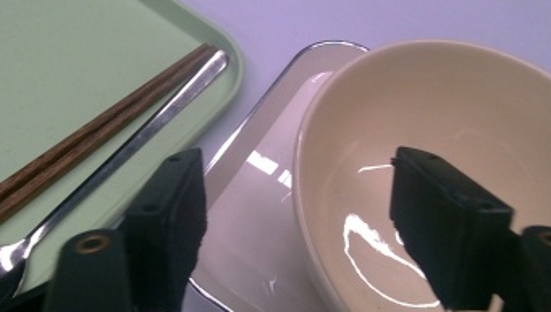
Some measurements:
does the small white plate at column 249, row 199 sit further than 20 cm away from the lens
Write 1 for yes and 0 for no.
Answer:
0
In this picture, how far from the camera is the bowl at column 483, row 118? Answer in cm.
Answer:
About 14.8 cm
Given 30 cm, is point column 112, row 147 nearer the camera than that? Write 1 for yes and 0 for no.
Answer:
1
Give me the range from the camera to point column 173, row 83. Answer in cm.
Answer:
About 18.6 cm
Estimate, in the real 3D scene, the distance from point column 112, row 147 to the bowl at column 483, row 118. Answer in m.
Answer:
About 0.169 m
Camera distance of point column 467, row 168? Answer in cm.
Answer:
About 16.1 cm
